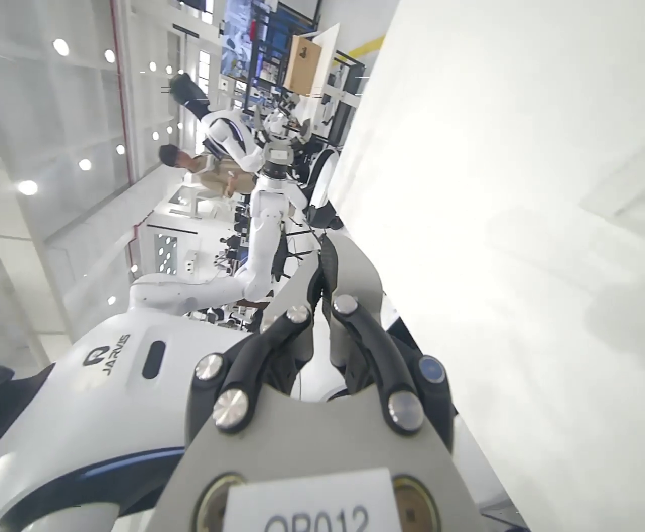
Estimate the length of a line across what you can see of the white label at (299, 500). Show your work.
Real size: about 3.2 cm
Opposite edges: (227, 500), (394, 500)
Apparent size = 394 - 227 = 167 px
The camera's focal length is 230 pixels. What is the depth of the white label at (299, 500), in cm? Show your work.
Distance = focal length * real size / apparent size = 230 * 3.2 / 167 = 4.4 cm
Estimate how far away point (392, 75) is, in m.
0.509
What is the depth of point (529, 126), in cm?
24.1
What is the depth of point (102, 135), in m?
3.362
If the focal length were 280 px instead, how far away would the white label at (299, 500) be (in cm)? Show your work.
Distance = focal length * real size / apparent size = 280 * 3.2 / 167 = 5.4 cm
